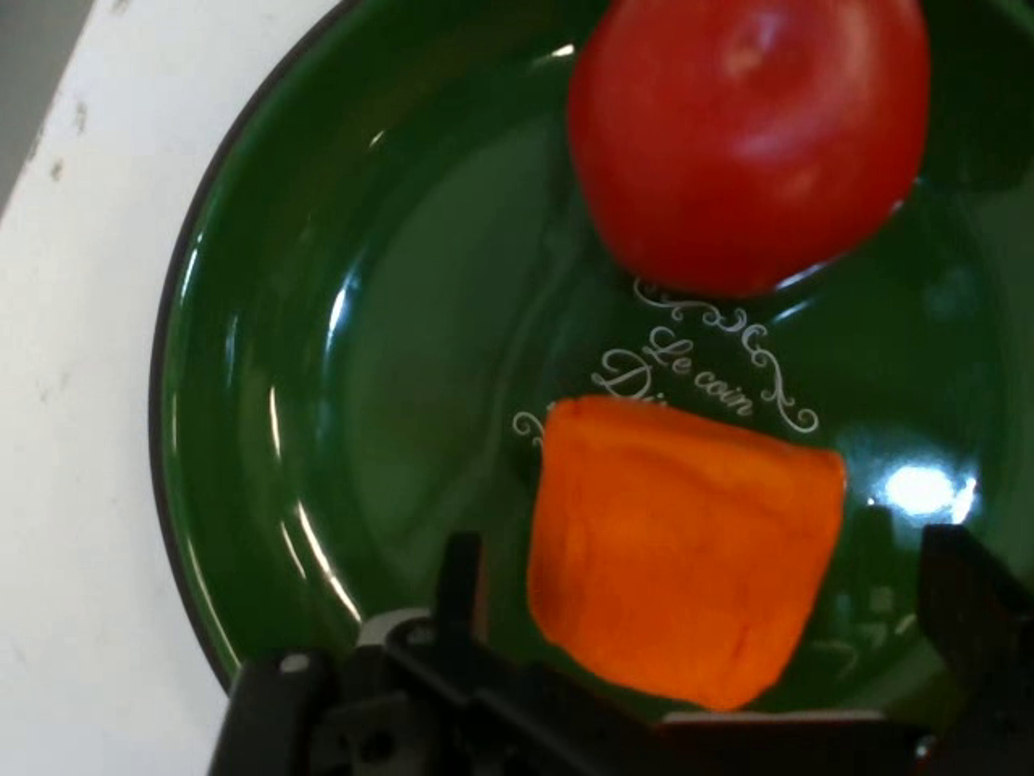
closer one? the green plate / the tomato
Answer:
tomato
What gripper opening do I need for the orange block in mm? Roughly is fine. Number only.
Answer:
55
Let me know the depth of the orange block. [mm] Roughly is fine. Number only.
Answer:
175
